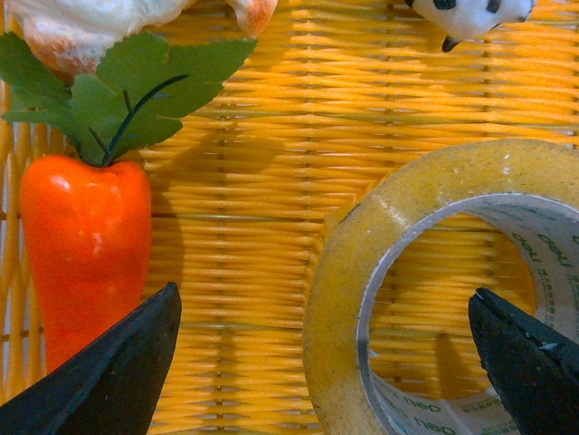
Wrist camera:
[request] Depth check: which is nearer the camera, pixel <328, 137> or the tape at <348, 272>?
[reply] the tape at <348, 272>
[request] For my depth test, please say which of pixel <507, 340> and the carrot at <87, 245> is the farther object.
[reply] the carrot at <87, 245>
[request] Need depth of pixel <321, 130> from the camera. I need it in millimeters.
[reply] 151 millimeters
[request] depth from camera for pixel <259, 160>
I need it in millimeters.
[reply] 152 millimeters
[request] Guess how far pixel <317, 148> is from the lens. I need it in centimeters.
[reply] 15.1 centimeters
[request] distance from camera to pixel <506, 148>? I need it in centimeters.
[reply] 9.5 centimeters
